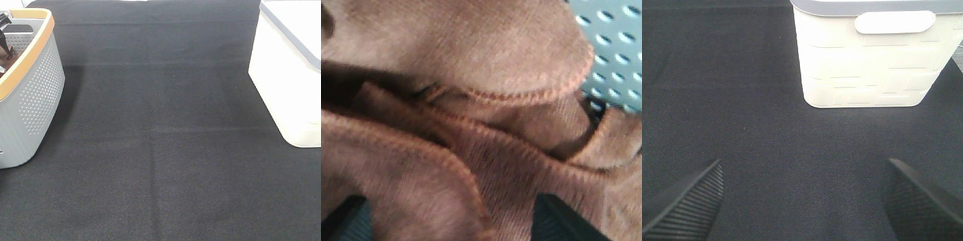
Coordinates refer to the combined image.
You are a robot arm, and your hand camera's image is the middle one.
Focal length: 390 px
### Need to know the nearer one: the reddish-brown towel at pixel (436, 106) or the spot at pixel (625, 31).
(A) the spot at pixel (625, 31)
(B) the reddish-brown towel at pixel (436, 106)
(A)

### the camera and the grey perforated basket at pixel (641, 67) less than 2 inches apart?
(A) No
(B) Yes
(A)

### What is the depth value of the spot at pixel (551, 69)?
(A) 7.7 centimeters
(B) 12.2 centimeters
(B)

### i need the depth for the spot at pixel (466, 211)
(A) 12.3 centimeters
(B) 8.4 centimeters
(A)

